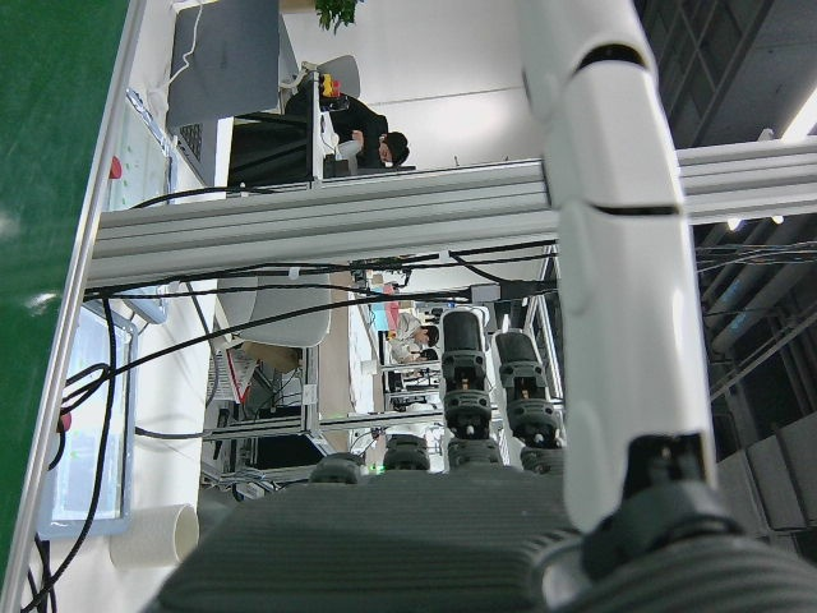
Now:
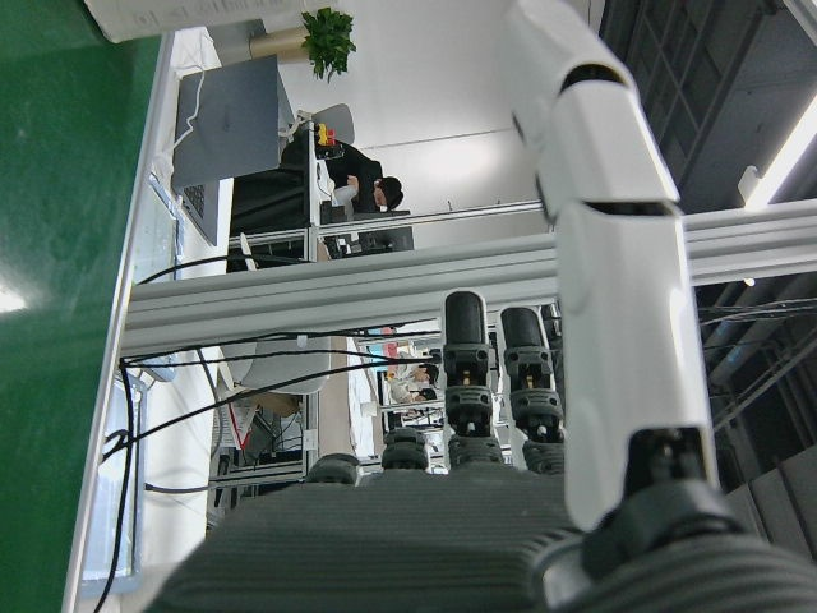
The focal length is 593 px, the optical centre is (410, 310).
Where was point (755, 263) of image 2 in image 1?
[780, 200]
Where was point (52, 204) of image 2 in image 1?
[5, 94]
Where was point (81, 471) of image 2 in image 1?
[39, 391]
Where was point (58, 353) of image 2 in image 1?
[11, 259]
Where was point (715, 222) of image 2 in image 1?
[737, 155]
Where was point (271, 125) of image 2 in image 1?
[270, 65]
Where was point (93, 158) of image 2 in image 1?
[57, 53]
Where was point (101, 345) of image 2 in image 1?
[65, 258]
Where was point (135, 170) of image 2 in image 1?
[109, 75]
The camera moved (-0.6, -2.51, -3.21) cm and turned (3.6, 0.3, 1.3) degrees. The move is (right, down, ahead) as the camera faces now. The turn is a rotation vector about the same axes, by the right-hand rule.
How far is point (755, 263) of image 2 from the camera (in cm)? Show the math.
Match in image 1: (780, 200)
Lens distortion: small
Corrected for the turn = (780, 200) rotated by (-3.6, -0.3, -1.3) degrees = (770, 230)
Shift in y = 230 - 263 = -33 px
Pixels from centre = 230 - 310 = -80 px
Depth = (focal length * move down - pixels from centre * move ahead) / shift = (593 * (-2.51) - (-80) * (-3.21)) / (-33) = (-1488.43 - 256.8) / (-33) = -1745.23 / (-33) = 52.9 cm
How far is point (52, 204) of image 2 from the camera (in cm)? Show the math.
Match in image 1: (5, 94)
Lens distortion: small
Corrected for the turn = (5, 94) rotated by (-3.6, -0.3, -1.3) degrees = (4, 144)
Shift in y = 144 - 204 = -60 px
Pixels from centre = 144 - 310 = -166 px
Depth = (focal length * move down - pixels from centre * move ahead) / shift = (593 * (-2.51) - (-166) * (-3.21)) / (-60) = (-1488.43 - 532.86) / (-60) = -2021.29 / (-60) = 33.7 cm
